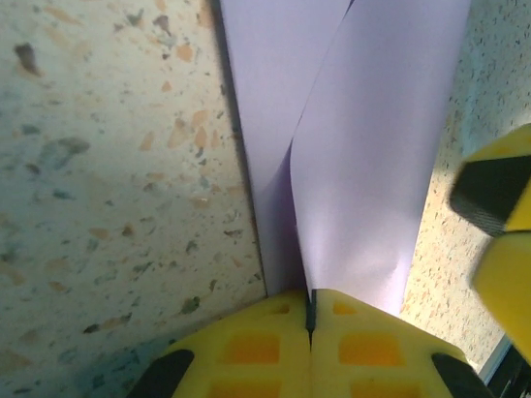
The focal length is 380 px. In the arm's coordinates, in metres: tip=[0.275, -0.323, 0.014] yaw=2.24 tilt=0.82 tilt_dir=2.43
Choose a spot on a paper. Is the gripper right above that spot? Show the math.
Paper: pixel (346, 29)
Going straight down, the gripper lands at: (301, 304)
Offset right in the image ≈ 0.008 m
Offset up in the image ≈ 0.065 m
Image right, in the arm's axes = (cos(yaw), sin(yaw)) = (cos(2.24), sin(2.24)) = (-0.620, 0.784)
Image up, in the arm's axes = (-sin(yaw), cos(yaw)) = (-0.784, -0.620)
Move = offset right * image right + offset up * image up = 0.008 * (-0.620, 0.784) + 0.065 * (-0.784, -0.620) = (-0.056, -0.034) m
New position = tip + move = (0.275, -0.323) + (-0.056, -0.034) = (0.219, -0.357) m
Length of the move = sqrt((-0.056)^2 + (-0.034)^2) = 0.066 m
Lined up (within 0.02 m)? 0.066 >= 0.02, so no
